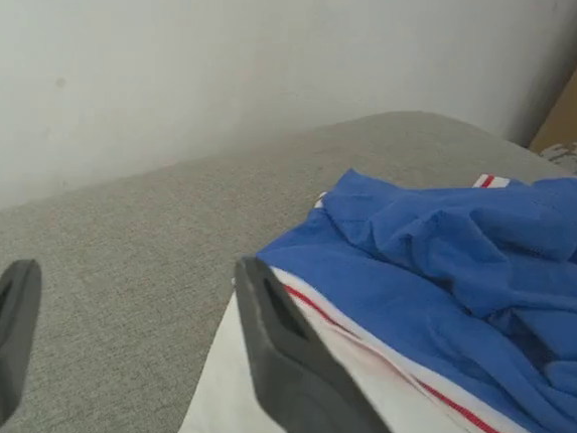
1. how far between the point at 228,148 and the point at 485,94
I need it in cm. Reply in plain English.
About 51cm, straight-line.
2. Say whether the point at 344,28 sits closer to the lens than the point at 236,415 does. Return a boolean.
False
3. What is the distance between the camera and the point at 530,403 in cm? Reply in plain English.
It's roughly 25cm from the lens.
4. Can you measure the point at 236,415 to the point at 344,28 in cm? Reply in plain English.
Roughly 49cm.
